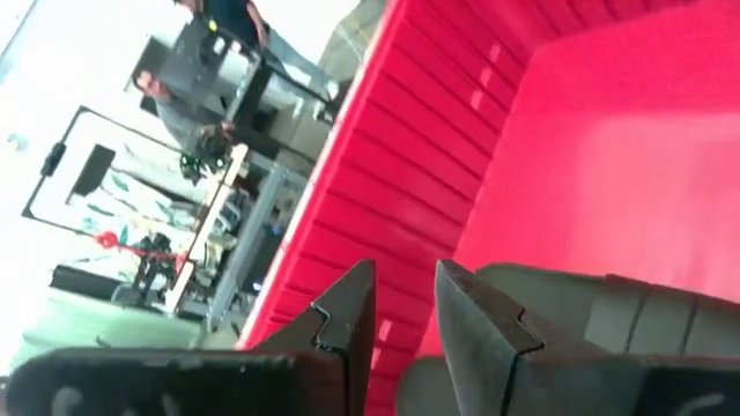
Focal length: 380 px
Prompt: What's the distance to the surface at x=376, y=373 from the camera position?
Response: 41.3 centimeters

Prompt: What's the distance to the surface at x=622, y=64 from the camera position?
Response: 37.9 centimeters

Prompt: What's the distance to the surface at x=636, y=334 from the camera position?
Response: 23.0 centimeters

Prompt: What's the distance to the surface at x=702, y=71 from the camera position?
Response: 32.1 centimeters

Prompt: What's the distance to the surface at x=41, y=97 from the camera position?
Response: 277.1 centimeters

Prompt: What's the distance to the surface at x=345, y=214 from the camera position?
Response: 37.3 centimeters

